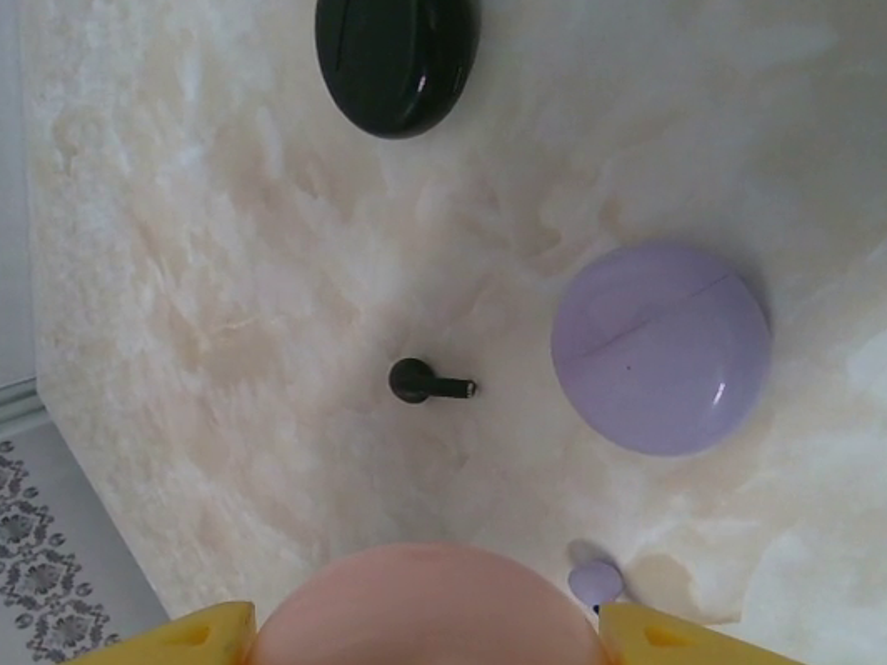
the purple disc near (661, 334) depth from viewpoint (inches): 5
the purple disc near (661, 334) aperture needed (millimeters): 47
